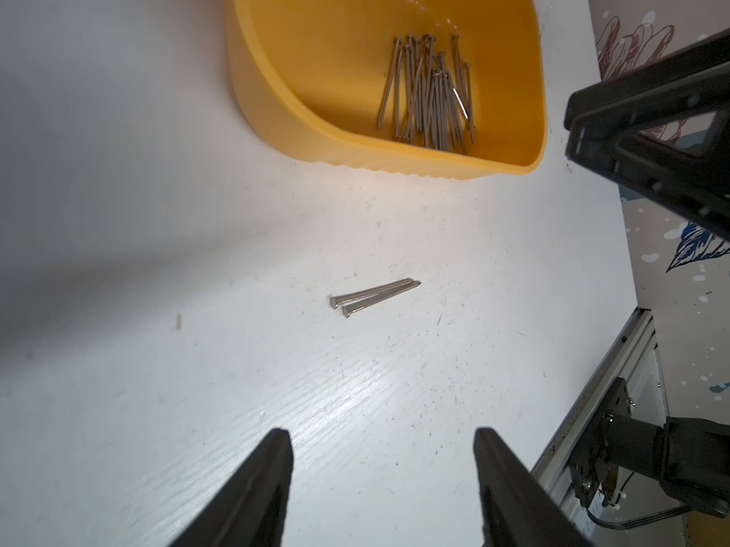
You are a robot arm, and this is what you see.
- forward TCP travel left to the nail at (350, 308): 4.6 in
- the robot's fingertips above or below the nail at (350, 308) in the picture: below
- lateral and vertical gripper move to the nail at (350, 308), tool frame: 1.0 in left, 1.3 in down
